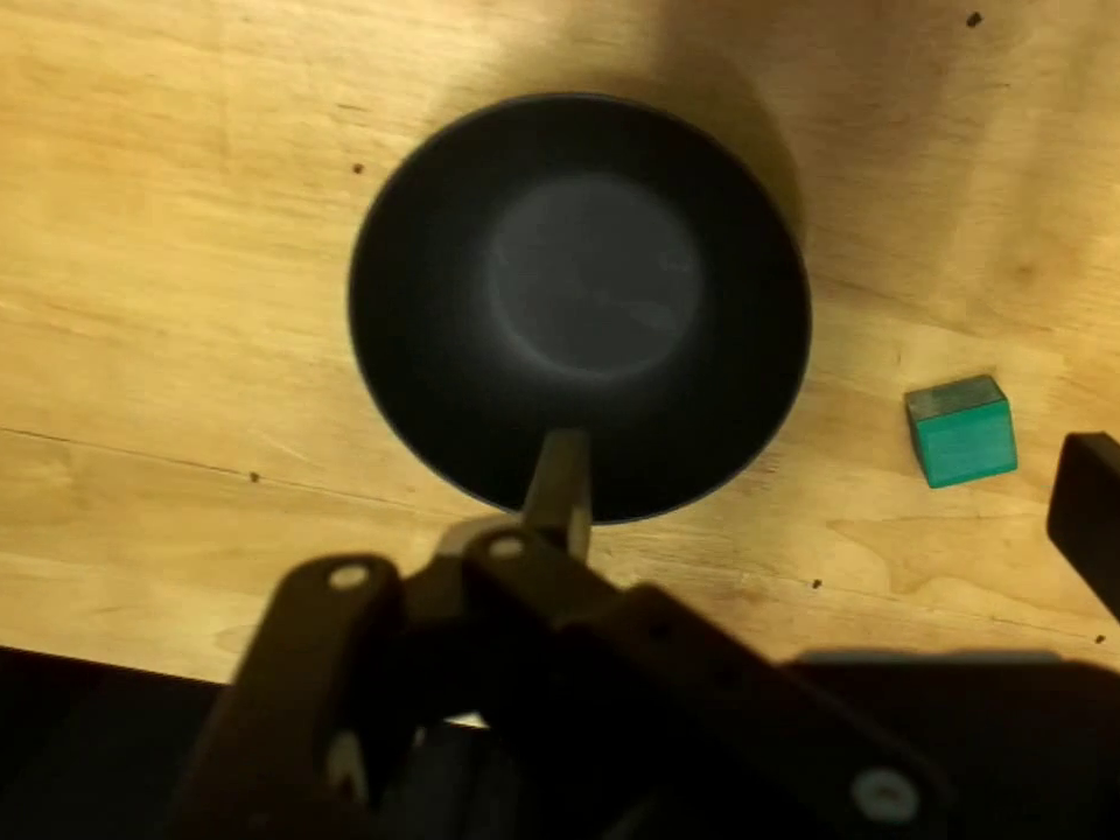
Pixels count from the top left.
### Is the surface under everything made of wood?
Yes, it looks like light-coloured wood with visible grain.

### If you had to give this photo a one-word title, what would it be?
Robotics

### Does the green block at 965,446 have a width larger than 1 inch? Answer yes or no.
Yes

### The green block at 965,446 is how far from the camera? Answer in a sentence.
The green block at 965,446 has a depth from the camera of 15.6 inches.

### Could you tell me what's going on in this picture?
A dark robotic gripper reaches over a wooden surface that holds an empty black bowl and a small green block.

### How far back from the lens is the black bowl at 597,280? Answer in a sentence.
The distance from the camera to the black bowl at 597,280 comes out to 15.0 inches.

